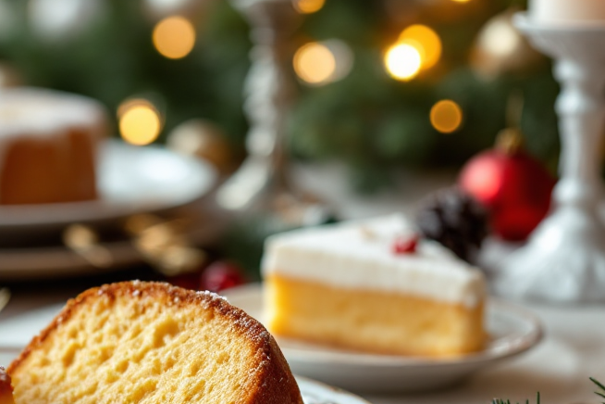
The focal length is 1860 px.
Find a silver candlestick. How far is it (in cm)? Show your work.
Position in the image: (580, 187)
Edges: (569, 302), (589, 25)
Span in the image = √((589 − 569)² + (302 − 25)²) = 278 px
True span ≈ 12.4 cm
Distance = focal length × true span / span in the image = 1860 × 12.4 / 278 = 83.0 cm
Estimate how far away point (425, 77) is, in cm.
109.7
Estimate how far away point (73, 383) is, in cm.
58.3
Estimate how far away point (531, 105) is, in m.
1.04
